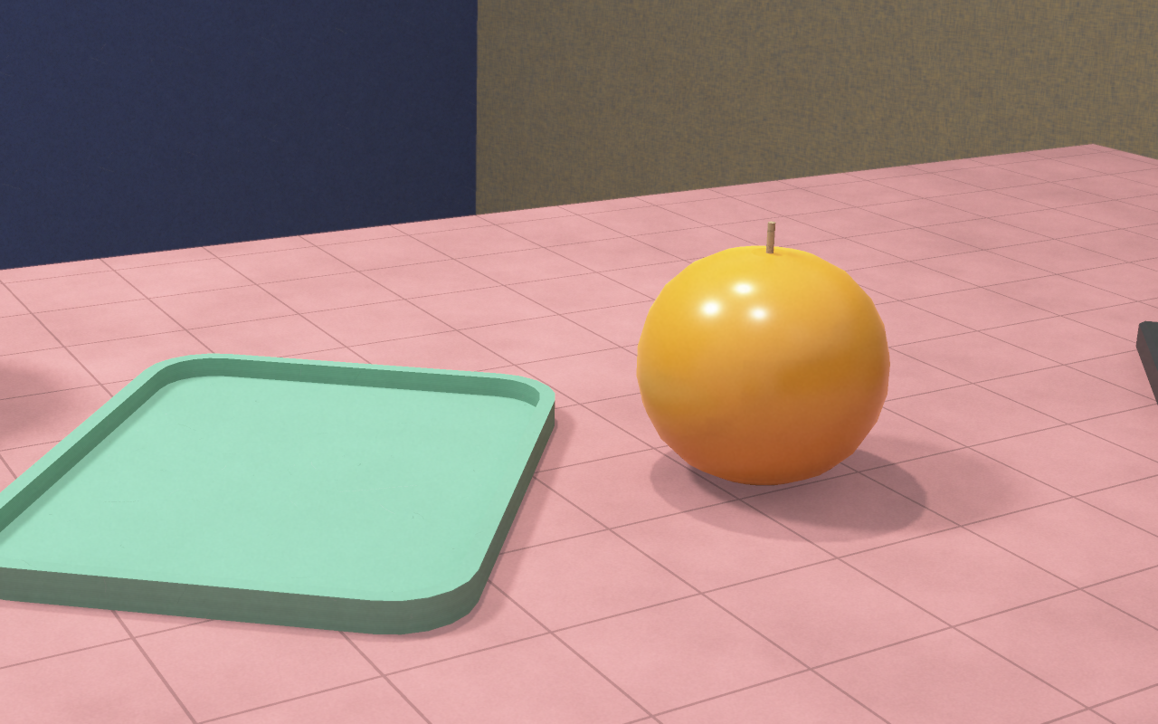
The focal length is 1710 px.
Estimate depth: the tray located at (280, 494).

About 0.546 metres.

From where the camera sits, does the spot at pixel (100, 321) lie nearer than the spot at pixel (74, 538)? (yes/no)

No.

Determine whether the spot at pixel (63, 319) or the spot at pixel (804, 333) is closer to the camera.

The spot at pixel (804, 333).

depth of the spot at pixel (887, 415)

About 0.639 metres.

Depth of the spot at pixel (878, 404) from the viewer?

About 0.552 metres.

What is the direct line distance between the tray located at (280, 494) and the spot at pixel (63, 319)?

About 0.222 metres.

